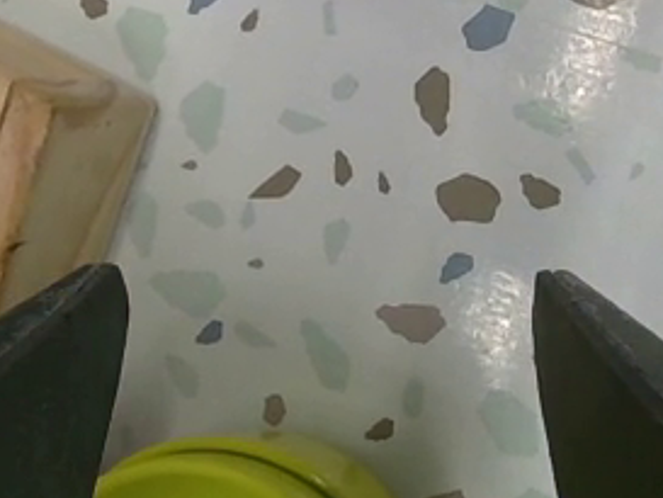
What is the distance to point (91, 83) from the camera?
28.8 centimetres

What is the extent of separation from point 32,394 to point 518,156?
0.598 feet

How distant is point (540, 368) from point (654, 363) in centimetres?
4.3

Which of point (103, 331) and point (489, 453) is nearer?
point (103, 331)

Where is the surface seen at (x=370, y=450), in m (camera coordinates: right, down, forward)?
(0.012, 0.061, 0.298)

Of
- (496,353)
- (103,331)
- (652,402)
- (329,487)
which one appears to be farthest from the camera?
(496,353)

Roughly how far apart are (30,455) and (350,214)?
0.601 feet

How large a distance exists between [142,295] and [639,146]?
0.167 metres

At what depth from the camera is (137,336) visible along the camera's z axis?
323 mm

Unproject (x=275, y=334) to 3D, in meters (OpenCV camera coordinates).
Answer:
(-0.017, 0.026, 0.304)

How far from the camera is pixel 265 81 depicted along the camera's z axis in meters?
0.293

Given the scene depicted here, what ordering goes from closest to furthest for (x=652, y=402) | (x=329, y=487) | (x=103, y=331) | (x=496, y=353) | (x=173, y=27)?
(x=652, y=402), (x=103, y=331), (x=329, y=487), (x=496, y=353), (x=173, y=27)

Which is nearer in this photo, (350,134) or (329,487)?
(329,487)

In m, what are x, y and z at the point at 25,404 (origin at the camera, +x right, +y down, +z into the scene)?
(-0.034, 0.017, 0.111)

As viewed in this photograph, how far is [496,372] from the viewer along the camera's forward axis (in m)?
0.280

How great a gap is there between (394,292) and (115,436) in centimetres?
11.3

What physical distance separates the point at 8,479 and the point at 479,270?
0.188 m

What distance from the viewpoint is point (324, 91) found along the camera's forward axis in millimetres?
287

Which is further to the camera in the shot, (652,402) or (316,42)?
(316,42)

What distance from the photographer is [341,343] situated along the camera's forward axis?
0.973 ft

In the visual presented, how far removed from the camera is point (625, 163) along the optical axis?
0.844 ft

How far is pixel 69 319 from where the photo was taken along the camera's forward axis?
12.7 centimetres

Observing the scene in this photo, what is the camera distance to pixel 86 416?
0.441 ft
